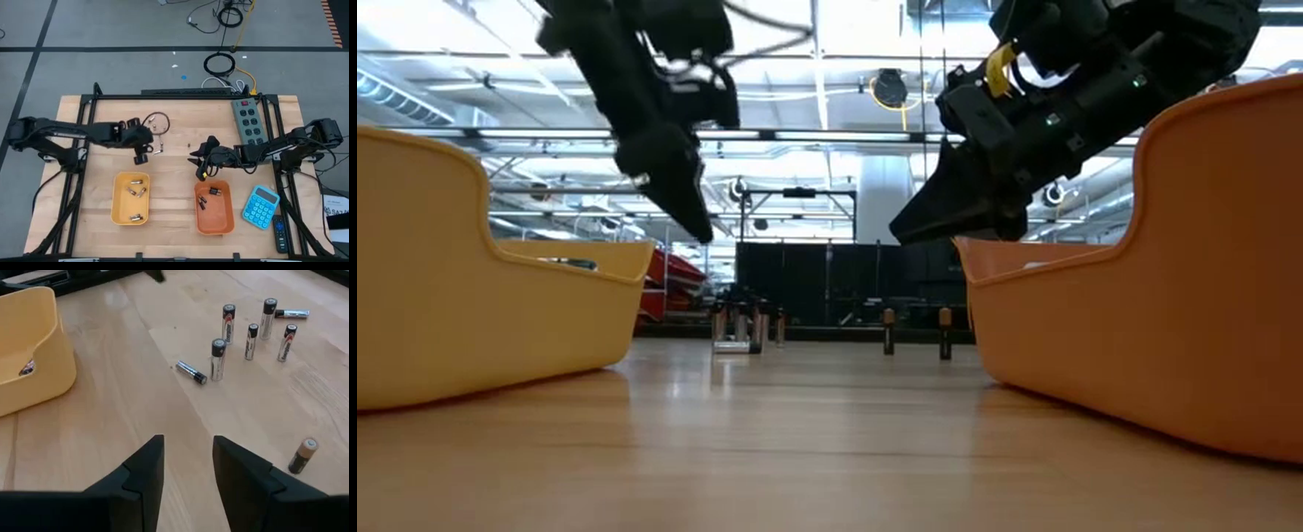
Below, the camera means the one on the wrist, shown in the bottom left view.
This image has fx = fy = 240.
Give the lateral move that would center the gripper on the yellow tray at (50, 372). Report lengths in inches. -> 5.3 in to the left
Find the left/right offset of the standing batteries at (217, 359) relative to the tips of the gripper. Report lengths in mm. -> 40 mm to the right
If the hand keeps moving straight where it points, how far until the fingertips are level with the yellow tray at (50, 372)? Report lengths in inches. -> ~5.8 in
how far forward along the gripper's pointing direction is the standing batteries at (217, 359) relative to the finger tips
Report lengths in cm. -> ~14.4 cm
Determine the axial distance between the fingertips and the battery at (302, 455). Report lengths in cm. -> ~4.9 cm
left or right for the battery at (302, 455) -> Right
